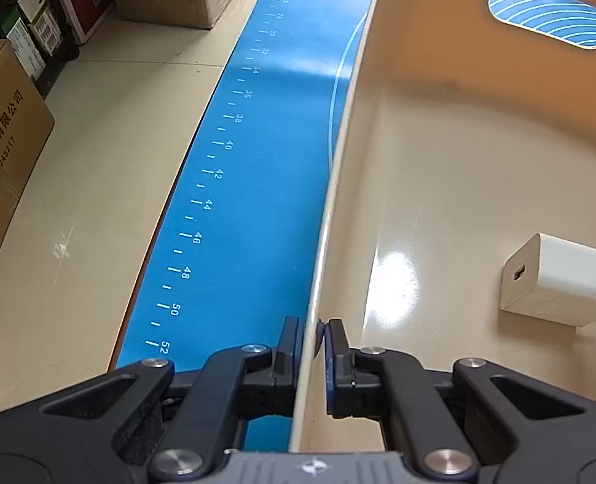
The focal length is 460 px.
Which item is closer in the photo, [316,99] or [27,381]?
[316,99]

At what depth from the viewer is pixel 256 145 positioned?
0.859 feet

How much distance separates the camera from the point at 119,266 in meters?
0.701

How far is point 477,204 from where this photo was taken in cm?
24.0

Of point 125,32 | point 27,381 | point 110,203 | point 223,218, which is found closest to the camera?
point 223,218

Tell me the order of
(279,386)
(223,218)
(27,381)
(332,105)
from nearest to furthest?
(279,386)
(223,218)
(332,105)
(27,381)

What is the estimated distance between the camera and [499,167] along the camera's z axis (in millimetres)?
248

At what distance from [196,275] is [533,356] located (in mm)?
175

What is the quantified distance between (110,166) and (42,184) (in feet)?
0.467

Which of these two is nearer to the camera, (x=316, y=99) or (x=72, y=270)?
(x=316, y=99)

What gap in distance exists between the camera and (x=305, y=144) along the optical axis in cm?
26.3

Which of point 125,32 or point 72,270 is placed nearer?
point 72,270

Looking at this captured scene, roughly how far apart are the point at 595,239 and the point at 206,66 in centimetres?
82.2

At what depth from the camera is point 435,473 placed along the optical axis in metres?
0.057

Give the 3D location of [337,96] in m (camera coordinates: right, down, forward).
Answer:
(0.024, -0.091, 0.277)

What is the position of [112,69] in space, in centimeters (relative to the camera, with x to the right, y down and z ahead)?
(-39.9, -36.3, 87.6)

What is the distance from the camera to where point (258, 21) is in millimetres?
304

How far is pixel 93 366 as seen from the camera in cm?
63.7

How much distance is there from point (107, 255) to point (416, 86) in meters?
0.598

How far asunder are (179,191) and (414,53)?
0.160 meters

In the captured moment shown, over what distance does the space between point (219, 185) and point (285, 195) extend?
3.7 centimetres

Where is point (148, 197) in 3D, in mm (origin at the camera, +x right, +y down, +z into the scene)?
(-255, -74, 753)

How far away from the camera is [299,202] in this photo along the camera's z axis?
248 millimetres
